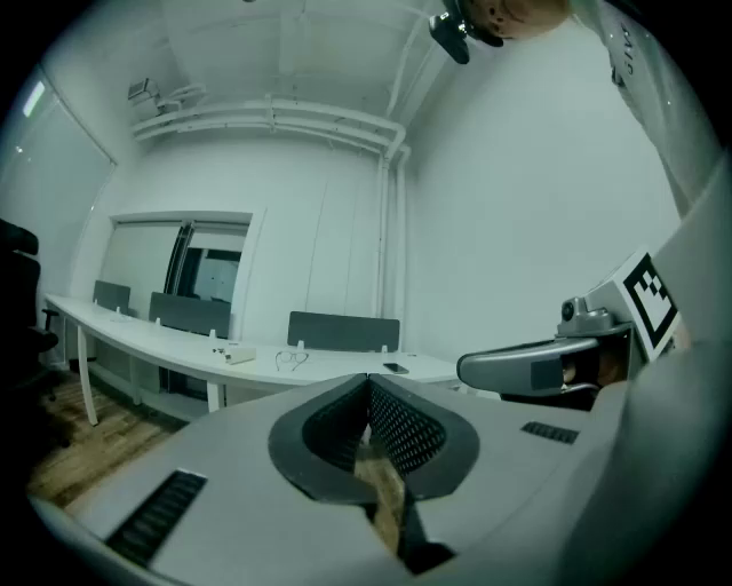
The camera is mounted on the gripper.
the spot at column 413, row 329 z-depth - 4.8 feet
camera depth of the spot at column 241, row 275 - 3.8 feet
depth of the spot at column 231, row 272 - 4.4 feet
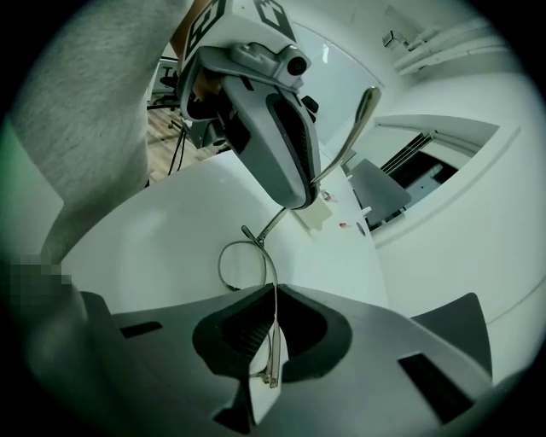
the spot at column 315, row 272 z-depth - 0.6 feet
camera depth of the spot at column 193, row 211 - 0.4 feet
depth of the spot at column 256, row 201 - 0.6 feet
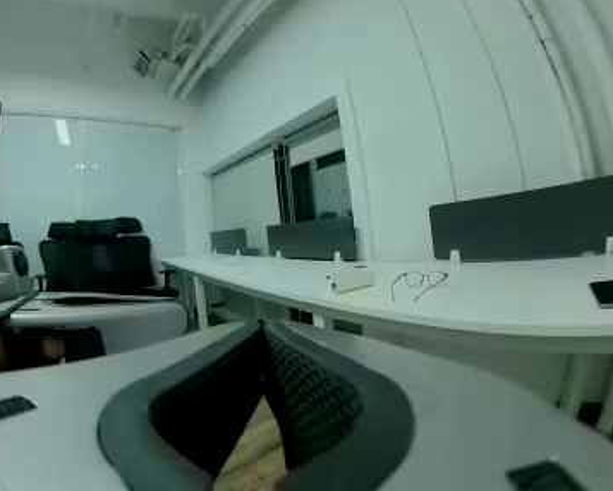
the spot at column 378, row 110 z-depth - 4.4 feet
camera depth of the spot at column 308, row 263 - 5.3 feet
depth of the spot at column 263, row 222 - 8.0 feet
